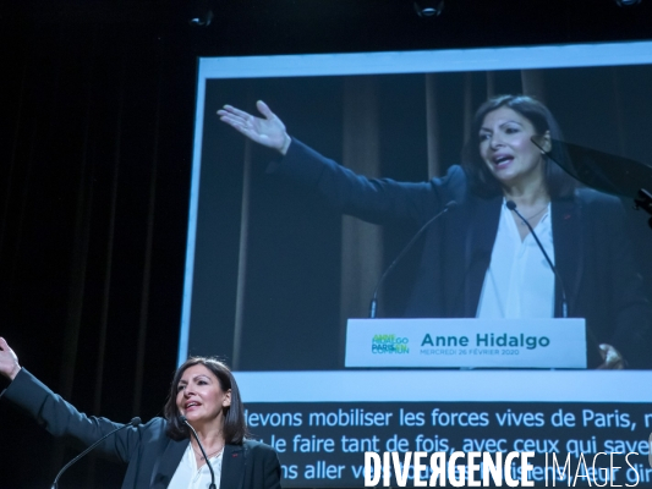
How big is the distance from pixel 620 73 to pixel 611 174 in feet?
13.2

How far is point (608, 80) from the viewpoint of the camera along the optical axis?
877 cm

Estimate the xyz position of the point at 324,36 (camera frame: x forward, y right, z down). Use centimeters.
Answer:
(977, -1, -108)

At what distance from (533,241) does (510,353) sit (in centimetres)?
64

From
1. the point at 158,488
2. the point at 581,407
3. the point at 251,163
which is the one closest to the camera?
the point at 158,488

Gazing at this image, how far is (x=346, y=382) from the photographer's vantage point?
8.03 meters

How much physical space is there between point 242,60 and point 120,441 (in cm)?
385

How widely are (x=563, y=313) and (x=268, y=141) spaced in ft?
6.16

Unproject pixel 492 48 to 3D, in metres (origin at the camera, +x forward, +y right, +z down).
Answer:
(9.09, 0.80, -0.95)

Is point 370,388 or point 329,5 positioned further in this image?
point 329,5

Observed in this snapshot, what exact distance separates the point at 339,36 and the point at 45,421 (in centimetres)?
436

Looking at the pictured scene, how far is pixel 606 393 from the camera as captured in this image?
7.65m

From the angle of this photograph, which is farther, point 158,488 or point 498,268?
point 498,268

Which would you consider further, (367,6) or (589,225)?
(367,6)

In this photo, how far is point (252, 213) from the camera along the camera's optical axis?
8.86m

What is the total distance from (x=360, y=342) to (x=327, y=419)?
0.43 metres

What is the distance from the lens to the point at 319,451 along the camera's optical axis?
7.79 metres

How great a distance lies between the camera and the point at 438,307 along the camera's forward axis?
26.9 ft

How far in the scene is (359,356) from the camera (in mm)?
8110

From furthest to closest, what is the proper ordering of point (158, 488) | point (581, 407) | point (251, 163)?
point (251, 163) > point (581, 407) > point (158, 488)

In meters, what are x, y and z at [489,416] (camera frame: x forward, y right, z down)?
(7.76, 0.68, 0.71)

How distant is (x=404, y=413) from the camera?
784 cm

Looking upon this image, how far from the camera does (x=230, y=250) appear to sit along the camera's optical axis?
8748mm
